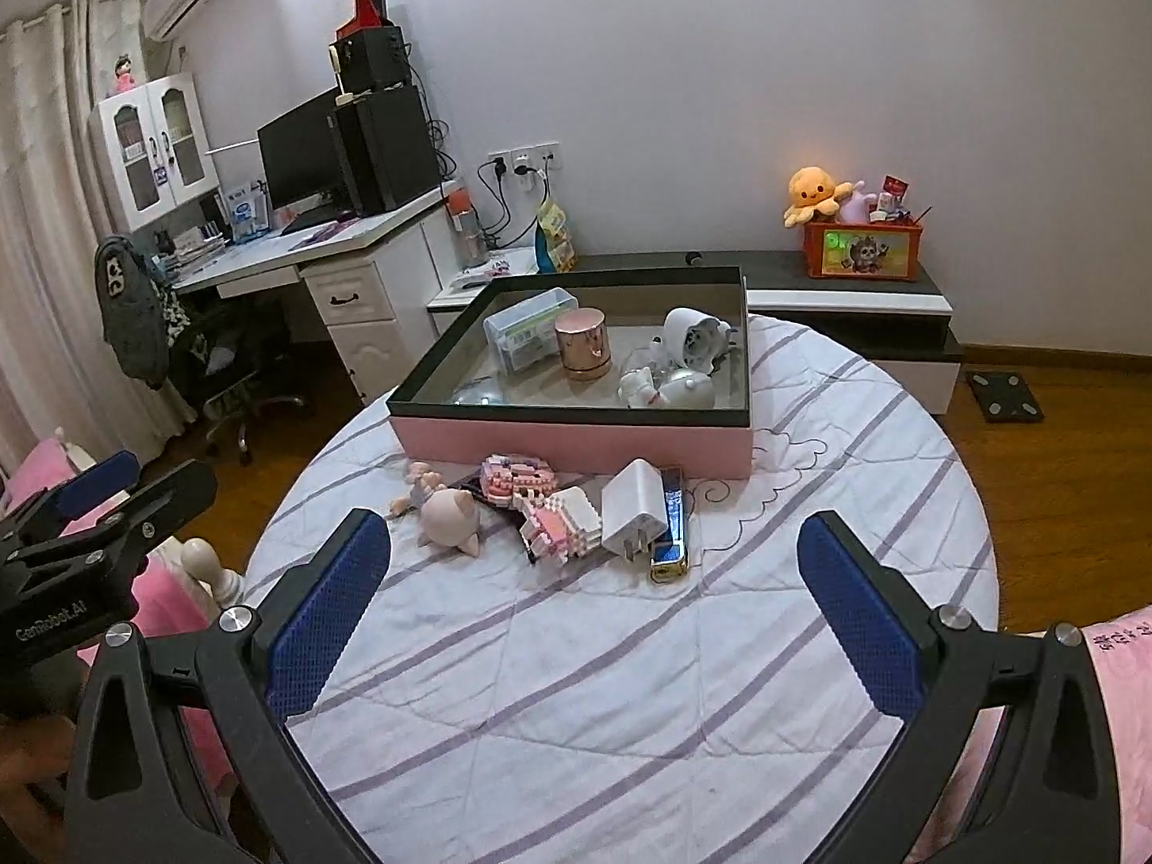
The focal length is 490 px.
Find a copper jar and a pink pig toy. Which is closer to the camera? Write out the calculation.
Copper jar: pixel (582, 341), depth: about 42.5 cm
Pink pig toy: pixel (451, 520), depth: about 30.1 cm
Compare the depths: 30.1 < 42.5
Closer: pink pig toy
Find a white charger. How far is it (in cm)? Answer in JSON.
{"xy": [636, 508], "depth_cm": 27.7}
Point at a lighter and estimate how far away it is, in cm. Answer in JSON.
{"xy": [670, 531], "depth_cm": 28.3}
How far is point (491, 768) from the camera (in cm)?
18.2
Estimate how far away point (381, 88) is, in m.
1.168
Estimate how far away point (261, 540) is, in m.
0.332
